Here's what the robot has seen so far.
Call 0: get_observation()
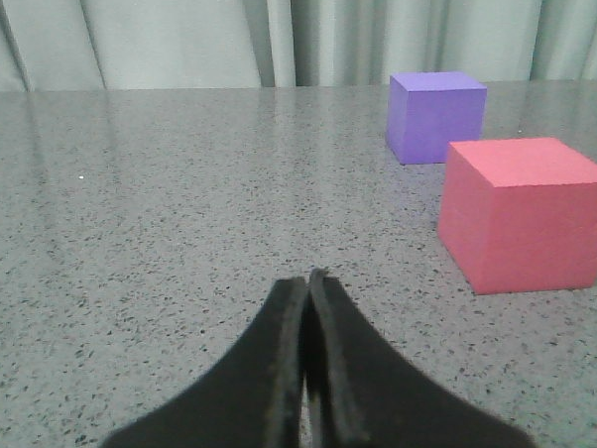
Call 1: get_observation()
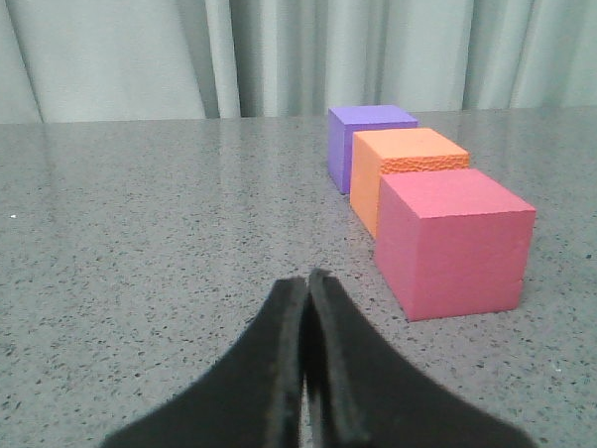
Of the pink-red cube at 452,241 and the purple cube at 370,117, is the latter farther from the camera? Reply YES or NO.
YES.
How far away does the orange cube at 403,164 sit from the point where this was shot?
About 11.9 inches.
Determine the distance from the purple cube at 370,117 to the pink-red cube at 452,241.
About 7.3 inches.
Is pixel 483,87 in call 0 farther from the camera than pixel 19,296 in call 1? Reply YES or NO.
YES.
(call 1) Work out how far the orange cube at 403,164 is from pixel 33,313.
About 8.9 inches.
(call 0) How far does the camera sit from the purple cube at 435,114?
About 14.4 inches.
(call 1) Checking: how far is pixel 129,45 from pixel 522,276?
About 20.4 inches.
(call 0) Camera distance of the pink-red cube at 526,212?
About 8.7 inches.
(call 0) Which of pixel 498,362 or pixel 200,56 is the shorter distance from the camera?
Pixel 498,362.
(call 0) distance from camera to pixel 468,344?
About 8.4 inches.
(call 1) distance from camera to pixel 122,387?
About 8.5 inches.
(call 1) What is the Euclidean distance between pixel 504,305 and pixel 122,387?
About 7.5 inches.
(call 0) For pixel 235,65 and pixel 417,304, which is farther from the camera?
Pixel 235,65.
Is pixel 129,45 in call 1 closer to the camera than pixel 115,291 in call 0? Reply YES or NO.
NO.
